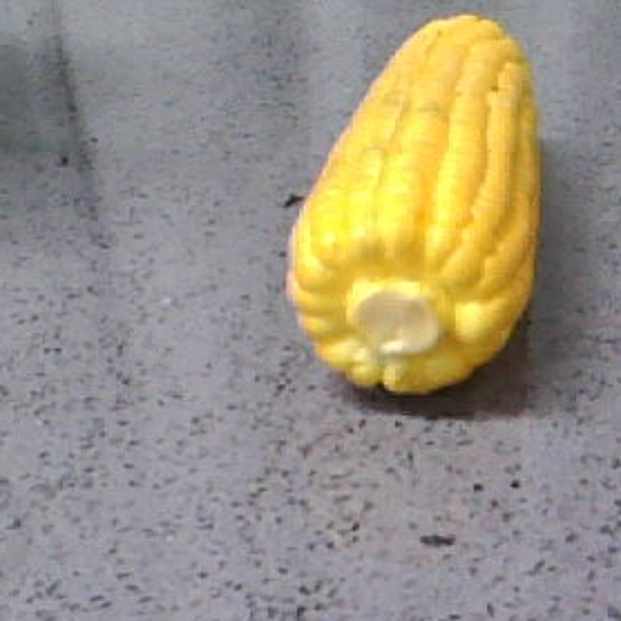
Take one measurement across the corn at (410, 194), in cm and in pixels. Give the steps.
Real size ≈ 5.3 cm
Edges: (330, 151), (537, 263)
Size in pixels = √((537 − 330)² + (263 − 151)²) = 235 px
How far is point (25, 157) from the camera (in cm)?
35.2
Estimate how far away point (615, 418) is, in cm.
23.5
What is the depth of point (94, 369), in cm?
25.1
